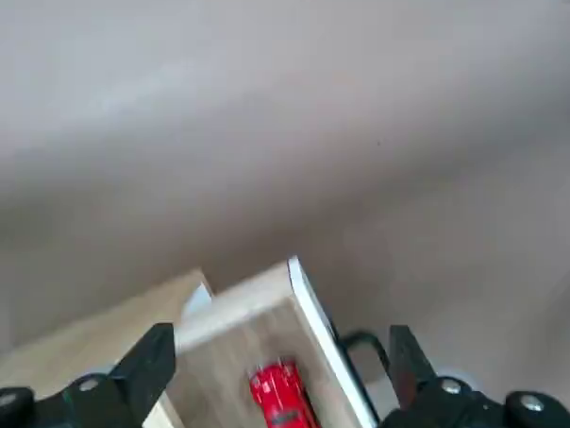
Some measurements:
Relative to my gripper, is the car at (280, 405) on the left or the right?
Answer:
left
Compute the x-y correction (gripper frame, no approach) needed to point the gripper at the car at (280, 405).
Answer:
left 14 millimeters and down 137 millimeters
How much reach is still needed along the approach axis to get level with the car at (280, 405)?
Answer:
144 millimeters
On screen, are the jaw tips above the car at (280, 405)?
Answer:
yes
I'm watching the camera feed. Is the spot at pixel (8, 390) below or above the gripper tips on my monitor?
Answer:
below
